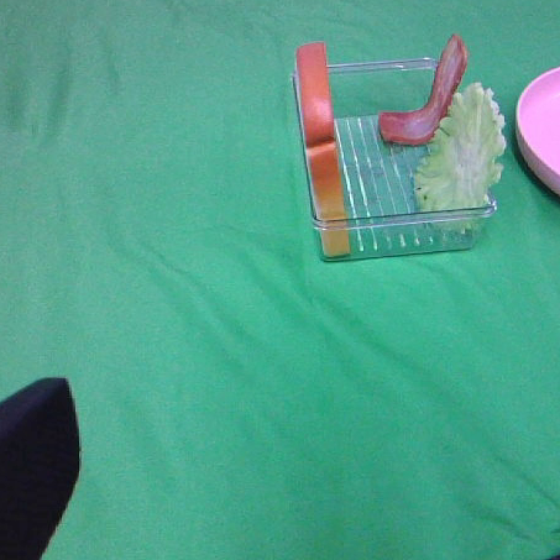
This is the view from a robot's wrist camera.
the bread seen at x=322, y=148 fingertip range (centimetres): 28.7
